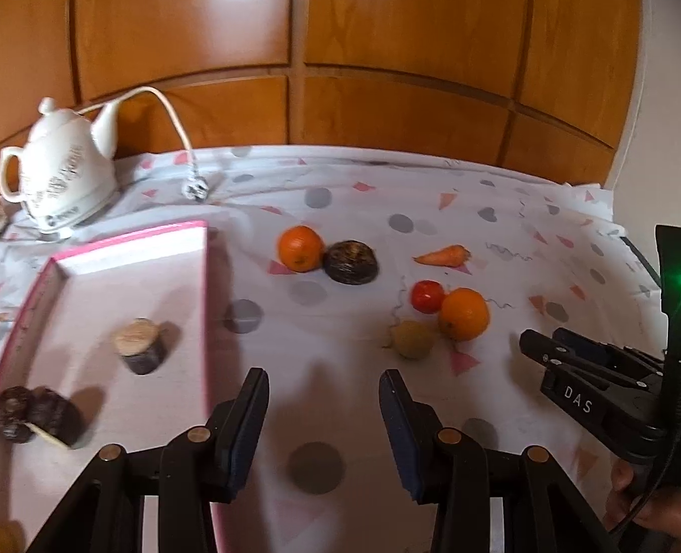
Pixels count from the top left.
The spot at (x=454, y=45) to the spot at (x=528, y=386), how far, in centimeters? Around 48.1 centimeters
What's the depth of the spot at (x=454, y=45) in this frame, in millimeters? Around 362 millimeters
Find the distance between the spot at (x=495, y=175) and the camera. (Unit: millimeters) Around 496 millimeters
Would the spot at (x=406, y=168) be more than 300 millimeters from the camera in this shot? Yes
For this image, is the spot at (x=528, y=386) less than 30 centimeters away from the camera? Yes
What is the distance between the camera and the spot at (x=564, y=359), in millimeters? Around 139 millimeters
